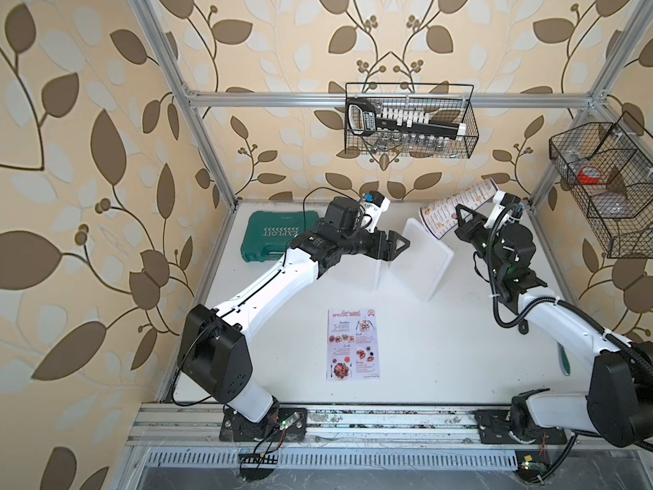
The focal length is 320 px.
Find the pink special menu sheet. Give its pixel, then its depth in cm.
(352, 345), 88.3 cm
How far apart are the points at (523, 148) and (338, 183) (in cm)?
65.6
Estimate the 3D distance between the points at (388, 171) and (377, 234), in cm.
52.5
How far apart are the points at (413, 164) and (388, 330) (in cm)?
57.5
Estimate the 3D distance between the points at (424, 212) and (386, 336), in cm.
36.6
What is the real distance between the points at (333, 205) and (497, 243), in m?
0.339
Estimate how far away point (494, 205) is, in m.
0.707
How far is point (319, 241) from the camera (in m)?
0.593
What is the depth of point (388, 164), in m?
1.128
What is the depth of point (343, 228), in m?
0.631
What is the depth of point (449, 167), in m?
1.139
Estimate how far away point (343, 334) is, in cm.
89.8
